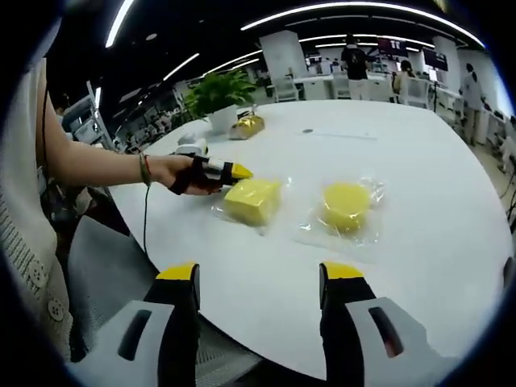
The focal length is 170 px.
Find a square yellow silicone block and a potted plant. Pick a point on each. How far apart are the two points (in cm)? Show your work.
Square yellow silicone block: at (251, 201), depth ≈ 28.9 cm
Potted plant: at (215, 97), depth ≈ 67.8 cm
Offset in the image plane ≈ 48.8 cm
Depth offset = 67.8 - 28.9 = 38.9 cm
Distance = √(offset in the image plane² + depth offset²) = √(48.8² + 38.9²) = 62.4 cm
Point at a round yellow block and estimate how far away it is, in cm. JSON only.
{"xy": [347, 201], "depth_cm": 23.3}
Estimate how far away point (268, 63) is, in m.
4.15
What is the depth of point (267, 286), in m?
0.21
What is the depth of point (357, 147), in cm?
40.6
